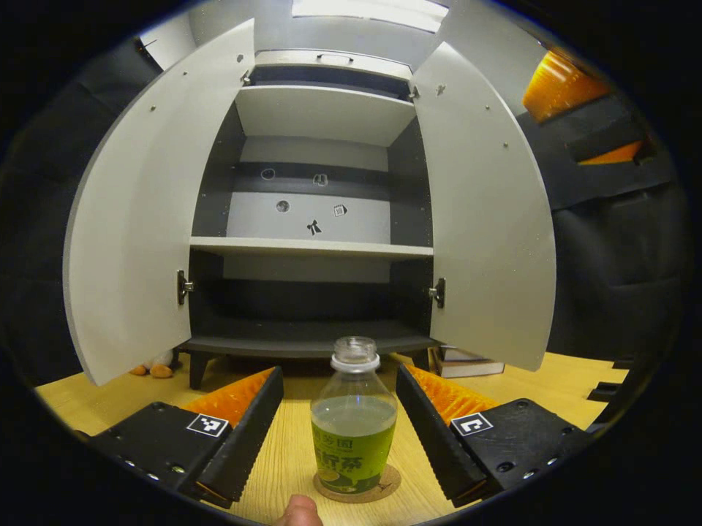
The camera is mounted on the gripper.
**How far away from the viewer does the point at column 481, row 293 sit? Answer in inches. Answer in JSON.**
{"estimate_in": 12.4}

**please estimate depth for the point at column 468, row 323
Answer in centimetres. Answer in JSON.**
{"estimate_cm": 33.6}

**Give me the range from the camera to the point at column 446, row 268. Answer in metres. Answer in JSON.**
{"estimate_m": 0.405}

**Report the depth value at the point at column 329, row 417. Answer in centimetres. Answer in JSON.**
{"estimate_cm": 12.3}

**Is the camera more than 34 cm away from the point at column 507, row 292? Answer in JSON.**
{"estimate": false}

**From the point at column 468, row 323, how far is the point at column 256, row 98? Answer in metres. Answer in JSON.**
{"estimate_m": 0.721}

